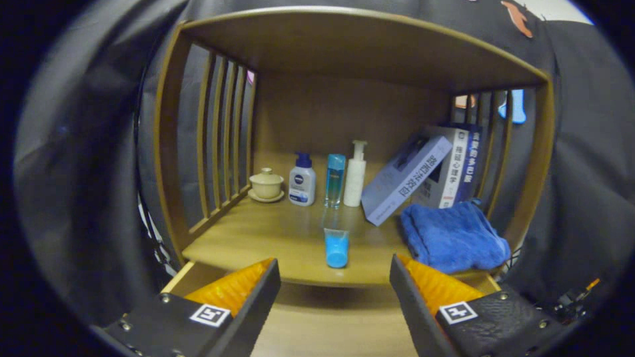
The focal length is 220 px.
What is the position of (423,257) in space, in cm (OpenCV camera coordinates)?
(15.2, 13.4, 27.2)

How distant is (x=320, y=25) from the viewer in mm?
215

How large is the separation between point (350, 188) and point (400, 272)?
408mm

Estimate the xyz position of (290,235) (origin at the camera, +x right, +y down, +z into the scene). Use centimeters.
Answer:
(-5.0, 11.6, 37.7)

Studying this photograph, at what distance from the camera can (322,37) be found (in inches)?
10.08

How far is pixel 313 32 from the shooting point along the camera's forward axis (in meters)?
0.239

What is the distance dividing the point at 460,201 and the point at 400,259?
0.355m

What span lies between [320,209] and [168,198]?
338mm

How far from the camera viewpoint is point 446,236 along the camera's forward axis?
279mm

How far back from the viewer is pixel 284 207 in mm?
499

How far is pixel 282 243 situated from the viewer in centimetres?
35.0

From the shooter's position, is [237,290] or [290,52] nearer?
[237,290]

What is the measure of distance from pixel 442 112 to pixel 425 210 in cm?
35.2

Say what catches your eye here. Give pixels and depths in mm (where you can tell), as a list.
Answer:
- slim clear-blue bottle (334, 179)
- folded blue towel (453, 237): 275 mm
- saucer (274, 199): 509 mm
- open drawer (333, 336): 257 mm
- blue cap (303, 160): 489 mm
- small blue cylinder (336, 248): 297 mm

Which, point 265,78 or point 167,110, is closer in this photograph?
point 167,110

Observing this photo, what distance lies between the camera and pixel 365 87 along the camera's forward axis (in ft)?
1.668

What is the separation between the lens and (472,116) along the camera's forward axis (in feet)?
1.364

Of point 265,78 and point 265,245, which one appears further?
point 265,78
